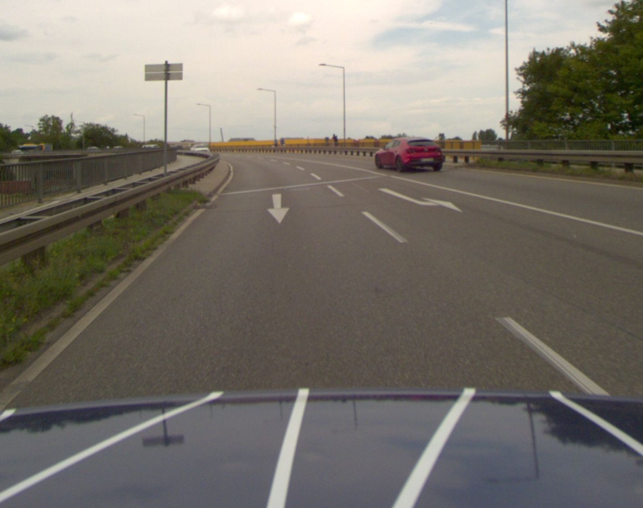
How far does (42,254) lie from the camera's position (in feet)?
17.7

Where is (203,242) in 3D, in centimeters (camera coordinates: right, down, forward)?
(-198, -21, 824)

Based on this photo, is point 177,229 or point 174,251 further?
point 177,229

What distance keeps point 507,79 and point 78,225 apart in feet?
74.3

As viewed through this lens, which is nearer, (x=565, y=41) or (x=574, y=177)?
(x=574, y=177)

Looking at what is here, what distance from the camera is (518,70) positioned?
80.2ft

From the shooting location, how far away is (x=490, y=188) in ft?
38.2

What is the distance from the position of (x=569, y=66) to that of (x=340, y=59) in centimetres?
2807

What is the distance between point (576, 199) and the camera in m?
9.51

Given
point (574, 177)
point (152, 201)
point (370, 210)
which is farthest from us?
point (574, 177)

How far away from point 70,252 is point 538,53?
81.6 ft

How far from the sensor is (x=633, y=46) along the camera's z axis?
65.3ft

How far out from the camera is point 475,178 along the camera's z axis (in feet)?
45.6

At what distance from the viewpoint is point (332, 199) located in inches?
422

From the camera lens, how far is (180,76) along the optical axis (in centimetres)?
1144

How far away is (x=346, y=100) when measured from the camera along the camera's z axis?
1842 inches

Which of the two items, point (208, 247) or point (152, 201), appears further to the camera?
point (152, 201)

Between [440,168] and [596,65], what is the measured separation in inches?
456

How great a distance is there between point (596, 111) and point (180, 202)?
22.2 m

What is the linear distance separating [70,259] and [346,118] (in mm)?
43441

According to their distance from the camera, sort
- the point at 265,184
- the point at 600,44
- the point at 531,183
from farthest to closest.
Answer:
the point at 600,44 > the point at 265,184 > the point at 531,183

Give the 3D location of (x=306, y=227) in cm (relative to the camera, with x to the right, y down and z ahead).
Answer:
(-31, -53, 928)

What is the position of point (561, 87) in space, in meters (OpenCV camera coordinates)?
(10.72, -7.41, 21.23)
